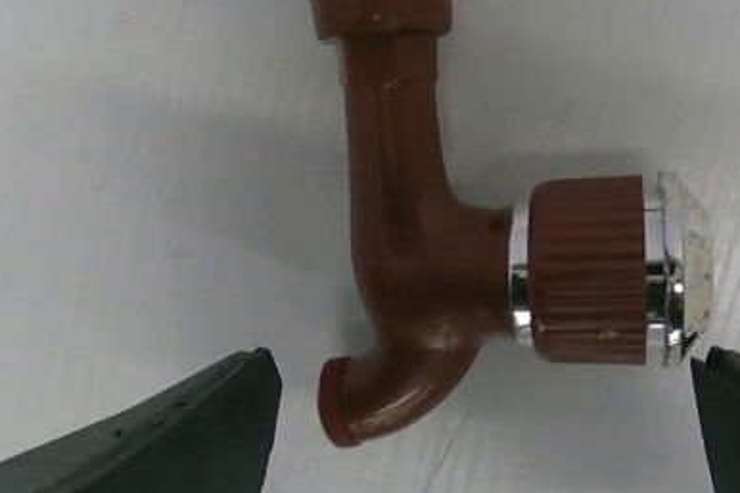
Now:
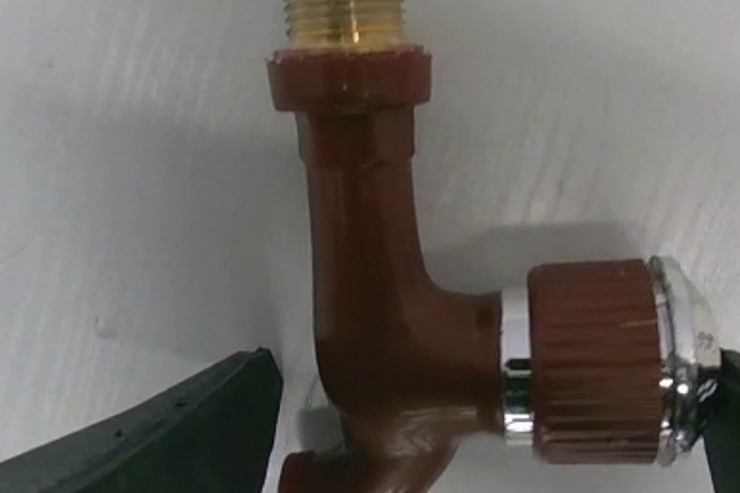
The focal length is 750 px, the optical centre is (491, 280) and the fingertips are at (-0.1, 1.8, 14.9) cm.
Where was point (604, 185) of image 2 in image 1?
[611, 112]
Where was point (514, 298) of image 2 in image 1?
[521, 209]
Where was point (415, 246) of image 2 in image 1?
[437, 162]
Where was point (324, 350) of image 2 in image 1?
[358, 255]
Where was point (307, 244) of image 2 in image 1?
[345, 161]
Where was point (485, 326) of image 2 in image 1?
[496, 231]
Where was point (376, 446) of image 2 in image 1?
[406, 342]
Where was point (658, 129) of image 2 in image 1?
[659, 53]
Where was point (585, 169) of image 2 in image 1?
[593, 98]
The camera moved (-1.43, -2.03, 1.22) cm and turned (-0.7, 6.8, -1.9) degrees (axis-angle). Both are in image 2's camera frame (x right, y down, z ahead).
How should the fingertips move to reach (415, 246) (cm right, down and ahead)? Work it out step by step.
In image 1: (437, 162)
Lens distortion: small
With the camera's turn undone = (437, 162) rotated by (0.7, -6.8, 1.9) degrees = (350, 147)
Disparity in y = 147 − 246 = -99 px
Pixels from centre = 147 − 280 = -133 px
Depth = (focal length × move down − pixels from centre × move ahead) ÷ disparity = (750 × (-2.03) − (-133) × 1.22) ÷ (-99) = (-1522.5 − (-162.26)) ÷ (-99) = -1360.24 ÷ (-99) = 13.7 cm
Right of the camera = (x − centre x) × depth ÷ focal length = (415 − 491) × 13.7 ÷ 750 = -1.4 cm
Down from the camera = (y − centre y) × depth ÷ focal length = (246 − 280) × 13.7 ÷ 750 = -0.6 cm
From the fingertips = (right, down, depth) − fingertips = (-1.4, -0.6, 13.7) − (-0.1, 1.8, 14.9) = (-1.3, -2.4, -1.2) cm
Between the fingers? no
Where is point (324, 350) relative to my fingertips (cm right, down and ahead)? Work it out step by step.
In image 1: (358, 255)
Lens distortion: small
With the camera's turn undone = (358, 255) rotated by (0.7, -6.8, 1.9) degrees = (265, 239)
Disparity in y = 239 − 350 = -111 px
Pixels from centre = 239 − 280 = -41 px
Depth = (focal length × move down − pixels from centre × move ahead) ÷ disparity = (750 × (-2.03) − (-41) × 1.22) ÷ (-111) = (-1522.5 − (-50.02)) ÷ (-111) = -1472.48 ÷ (-111) = 13.3 cm
Right of the camera = (x − centre x) × depth ÷ focal length = (324 − 491) × 13.3 ÷ 750 = -3.0 cm
Down from the camera = (y − centre y) × depth ÷ focal length = (350 − 280) × 13.3 ÷ 750 = 1.2 cm
From the fingertips = (right, down, depth) − fingertips = (-3.0, 1.2, 13.3) − (-0.1, 1.8, 14.9) = (-2.9, -0.6, -1.6) cm
Between the fingers? maybe
